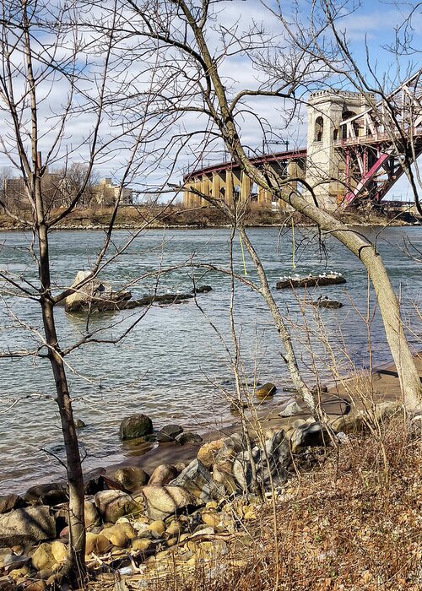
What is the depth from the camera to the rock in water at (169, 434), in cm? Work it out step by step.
Opposite edges: (158, 442), (178, 425)
True size across the line of sight ≈ 33.5 cm
Size in the image = √((178 − 158)² + (442 − 425)²) = 26 px
Focal length ≈ 660 px
Depth = focal length × true size ÷ size in the image = 660 × 33.5 ÷ 26 = 850.4 cm
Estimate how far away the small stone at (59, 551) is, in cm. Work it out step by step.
Opposite edges: (59, 541), (59, 563)
True size across the line of sight ≈ 17.6 cm
Size in the image = 563 − 541 = 22 px
Depth = focal length × true size ÷ size in the image = 660 × 17.6 ÷ 22 = 528.0 cm
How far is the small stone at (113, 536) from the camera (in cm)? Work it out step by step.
Opposite edges: (105, 527), (126, 547)
True size across the line of sight ≈ 23.5 cm
Size in the image = √((126 − 105)² + (547 − 527)²) = 29 px
Depth = focal length × true size ÷ size in the image = 660 × 23.5 ÷ 29 = 534.8 cm
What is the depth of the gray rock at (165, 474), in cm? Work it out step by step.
Opposite edges: (149, 484), (174, 466)
True size across the line of sight ≈ 32.8 cm
Size in the image = √((174 − 149)² + (484 − 466)²) = 31 px
Depth = focal length × true size ÷ size in the image = 660 × 32.8 ÷ 31 = 698.3 cm
